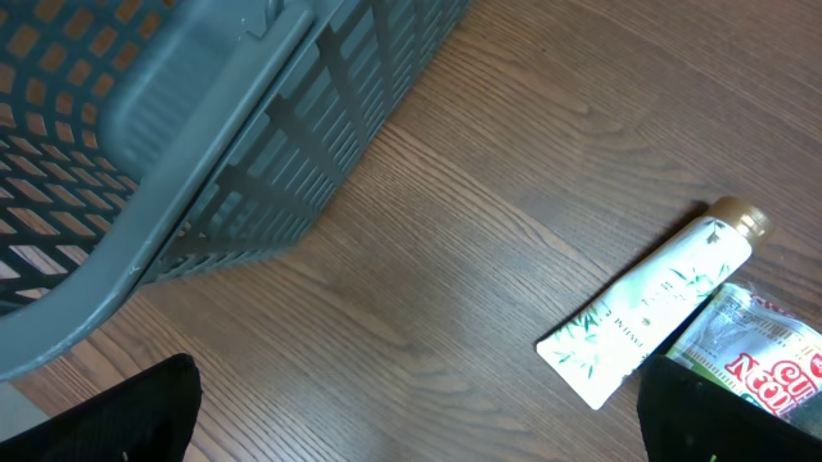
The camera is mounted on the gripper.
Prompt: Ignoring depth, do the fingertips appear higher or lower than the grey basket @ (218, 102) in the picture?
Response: In the picture, the fingertips appear lower than the grey basket @ (218, 102).

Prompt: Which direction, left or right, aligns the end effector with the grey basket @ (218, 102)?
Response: From what I can see, left.

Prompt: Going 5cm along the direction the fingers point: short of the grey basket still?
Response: Yes

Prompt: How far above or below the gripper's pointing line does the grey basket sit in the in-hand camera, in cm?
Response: A correction of 5.1cm up.

